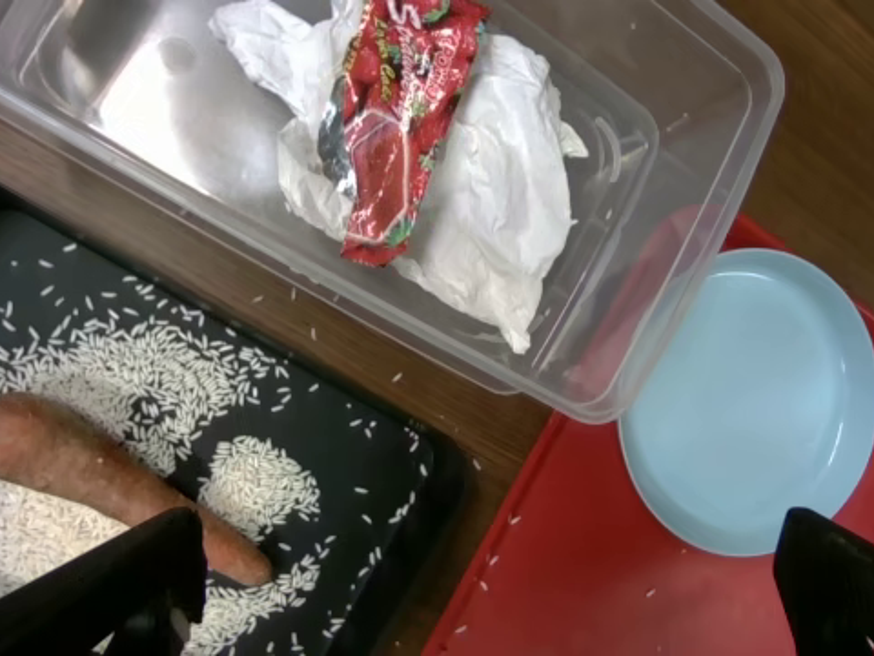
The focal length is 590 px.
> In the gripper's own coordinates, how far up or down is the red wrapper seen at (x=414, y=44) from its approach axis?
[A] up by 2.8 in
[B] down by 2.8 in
A
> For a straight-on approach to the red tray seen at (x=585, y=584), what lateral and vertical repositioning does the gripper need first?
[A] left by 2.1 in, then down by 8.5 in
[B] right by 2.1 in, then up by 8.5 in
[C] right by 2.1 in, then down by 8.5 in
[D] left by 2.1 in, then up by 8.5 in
C
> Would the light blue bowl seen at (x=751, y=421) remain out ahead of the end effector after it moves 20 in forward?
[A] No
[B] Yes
A
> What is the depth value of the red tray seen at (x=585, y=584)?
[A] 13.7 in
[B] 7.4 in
A
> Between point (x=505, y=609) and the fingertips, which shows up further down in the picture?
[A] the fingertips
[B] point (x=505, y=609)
B
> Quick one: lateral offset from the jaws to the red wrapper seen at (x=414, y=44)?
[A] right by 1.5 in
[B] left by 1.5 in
B
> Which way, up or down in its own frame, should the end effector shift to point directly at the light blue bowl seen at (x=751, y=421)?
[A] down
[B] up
A
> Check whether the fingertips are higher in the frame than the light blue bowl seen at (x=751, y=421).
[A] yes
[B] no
B
